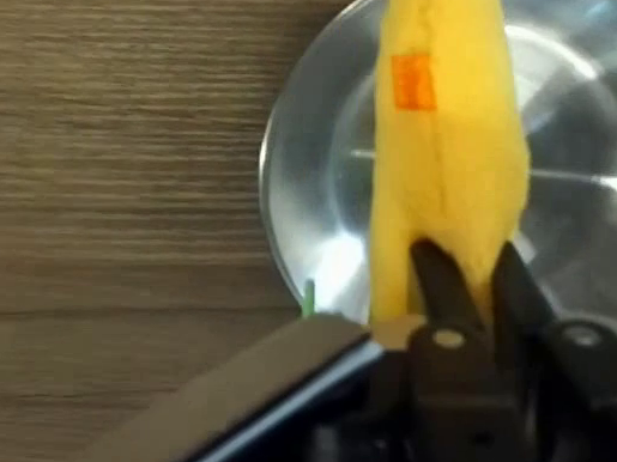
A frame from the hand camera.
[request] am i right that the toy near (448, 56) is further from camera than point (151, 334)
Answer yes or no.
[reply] no
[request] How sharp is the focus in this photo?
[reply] Blurry, especially up close
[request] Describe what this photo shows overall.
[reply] A dark gripper holds a soft-looking yellow object with a small orange patch on it. Behind it is a shiny, round metal dish resting on a brown wood-grain surface. Another part of the gripper's hardware fills the bottom of the view.
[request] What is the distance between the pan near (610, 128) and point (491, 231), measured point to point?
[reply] approximately 13 centimetres
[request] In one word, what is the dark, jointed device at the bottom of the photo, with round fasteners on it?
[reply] Gripper
